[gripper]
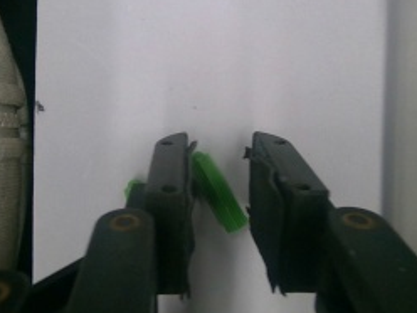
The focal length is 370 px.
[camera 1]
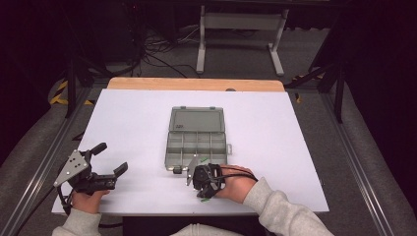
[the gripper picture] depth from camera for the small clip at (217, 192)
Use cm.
9.3
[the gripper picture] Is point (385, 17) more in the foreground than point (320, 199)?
No.
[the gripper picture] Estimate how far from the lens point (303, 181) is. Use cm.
7.4
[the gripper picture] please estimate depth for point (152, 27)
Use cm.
11.0
